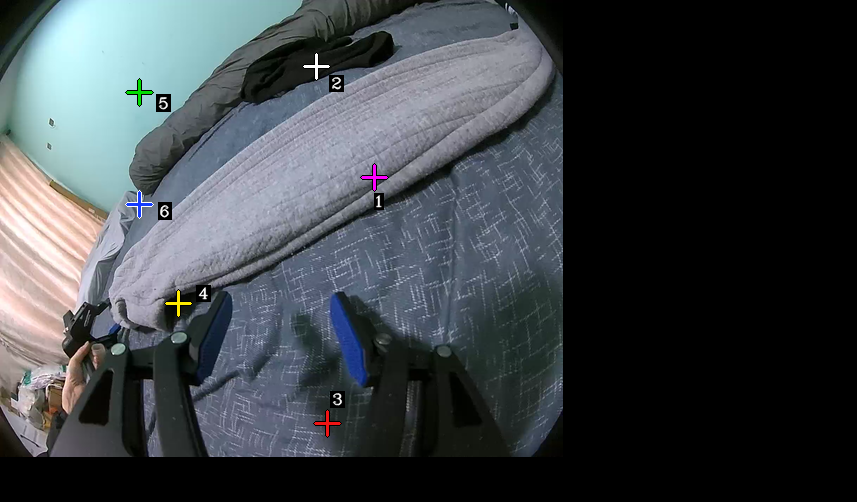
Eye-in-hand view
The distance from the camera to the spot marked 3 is 8.5 cm.
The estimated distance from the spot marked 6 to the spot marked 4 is 127.9 cm.
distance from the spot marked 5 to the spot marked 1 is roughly 132.9 cm
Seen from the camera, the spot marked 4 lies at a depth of 25.0 cm.
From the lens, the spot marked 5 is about 79.9 cm away.
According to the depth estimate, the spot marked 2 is 34.3 cm from the camera.
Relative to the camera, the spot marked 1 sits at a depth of 13.0 cm.
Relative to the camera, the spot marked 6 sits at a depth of 119.9 cm.
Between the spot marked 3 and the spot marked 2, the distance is 53.5 cm.
